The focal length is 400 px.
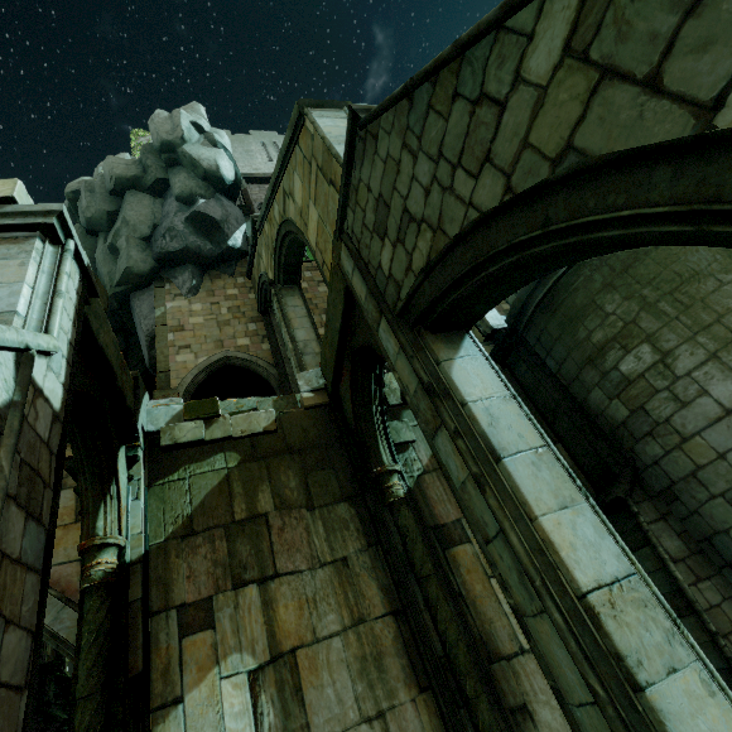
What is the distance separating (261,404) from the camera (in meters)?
7.69

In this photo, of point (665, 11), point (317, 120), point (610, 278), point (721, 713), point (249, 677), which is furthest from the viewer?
point (610, 278)

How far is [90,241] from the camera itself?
2023 centimetres

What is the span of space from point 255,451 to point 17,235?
441cm

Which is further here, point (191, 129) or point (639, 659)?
point (191, 129)

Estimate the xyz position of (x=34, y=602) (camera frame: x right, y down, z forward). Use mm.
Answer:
(-1994, 1422, 2353)

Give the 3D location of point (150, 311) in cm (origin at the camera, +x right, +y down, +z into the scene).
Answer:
(-912, -232, 1677)

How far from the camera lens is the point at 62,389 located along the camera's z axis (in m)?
3.26

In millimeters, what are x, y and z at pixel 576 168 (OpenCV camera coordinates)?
(1084, -1023, 2135)

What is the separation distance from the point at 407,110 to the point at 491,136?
1243 millimetres

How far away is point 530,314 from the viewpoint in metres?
8.56

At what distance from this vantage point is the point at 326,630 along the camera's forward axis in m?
5.33

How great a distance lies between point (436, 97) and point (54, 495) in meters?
4.09

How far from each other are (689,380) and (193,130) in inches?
892

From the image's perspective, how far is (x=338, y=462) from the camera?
7.00 meters

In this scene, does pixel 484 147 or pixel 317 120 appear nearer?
pixel 484 147

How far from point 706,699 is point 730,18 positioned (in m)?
3.34

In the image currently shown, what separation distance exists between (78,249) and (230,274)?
14774 mm

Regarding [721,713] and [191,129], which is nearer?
[721,713]

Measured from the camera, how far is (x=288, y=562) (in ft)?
19.0

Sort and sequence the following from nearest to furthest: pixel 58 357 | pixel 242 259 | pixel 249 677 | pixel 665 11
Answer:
pixel 665 11 < pixel 58 357 < pixel 249 677 < pixel 242 259

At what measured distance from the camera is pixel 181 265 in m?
17.5

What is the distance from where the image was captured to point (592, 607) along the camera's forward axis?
2.62 meters
